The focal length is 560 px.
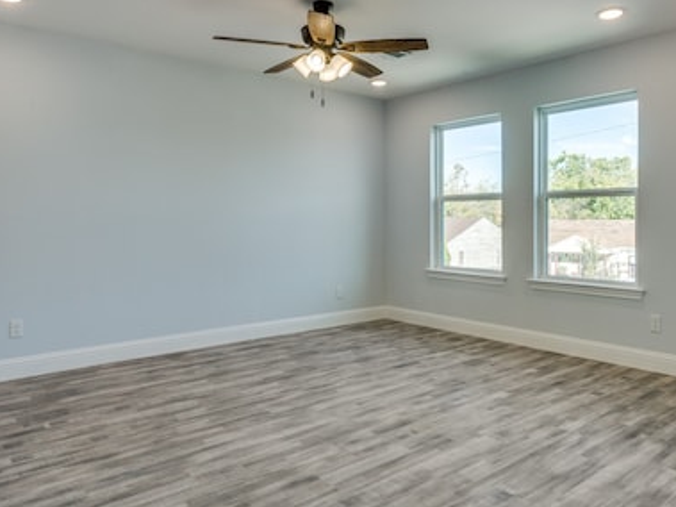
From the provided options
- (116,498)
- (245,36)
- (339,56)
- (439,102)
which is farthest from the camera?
(439,102)

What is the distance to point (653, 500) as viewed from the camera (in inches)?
94.6

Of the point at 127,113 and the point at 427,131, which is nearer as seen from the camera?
the point at 127,113

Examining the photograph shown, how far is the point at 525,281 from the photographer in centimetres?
525

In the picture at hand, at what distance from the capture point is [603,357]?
464cm

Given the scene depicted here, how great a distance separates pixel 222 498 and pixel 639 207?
3.75 m

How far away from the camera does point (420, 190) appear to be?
635 centimetres

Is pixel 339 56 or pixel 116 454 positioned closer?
pixel 116 454

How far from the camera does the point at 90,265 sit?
4.77 m

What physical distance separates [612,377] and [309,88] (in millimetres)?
4062

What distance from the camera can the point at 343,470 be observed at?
9.19 feet

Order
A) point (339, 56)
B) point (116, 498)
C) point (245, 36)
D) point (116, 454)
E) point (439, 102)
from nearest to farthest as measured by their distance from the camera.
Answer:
1. point (116, 498)
2. point (116, 454)
3. point (339, 56)
4. point (245, 36)
5. point (439, 102)

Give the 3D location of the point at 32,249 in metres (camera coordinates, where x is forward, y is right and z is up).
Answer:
(4.51, -2.34, 0.05)

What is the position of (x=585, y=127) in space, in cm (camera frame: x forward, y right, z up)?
(475, 222, 113)

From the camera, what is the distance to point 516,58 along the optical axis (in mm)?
4834

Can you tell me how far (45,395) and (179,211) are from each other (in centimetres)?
185

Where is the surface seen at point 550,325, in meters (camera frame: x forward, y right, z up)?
(5.06, 1.96, -0.65)

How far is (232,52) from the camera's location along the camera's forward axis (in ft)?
15.9

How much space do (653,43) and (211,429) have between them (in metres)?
4.25

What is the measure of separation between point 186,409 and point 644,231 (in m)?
3.68

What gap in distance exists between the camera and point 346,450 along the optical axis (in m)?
3.02

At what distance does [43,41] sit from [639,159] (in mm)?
4853

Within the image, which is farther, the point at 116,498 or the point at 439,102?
the point at 439,102
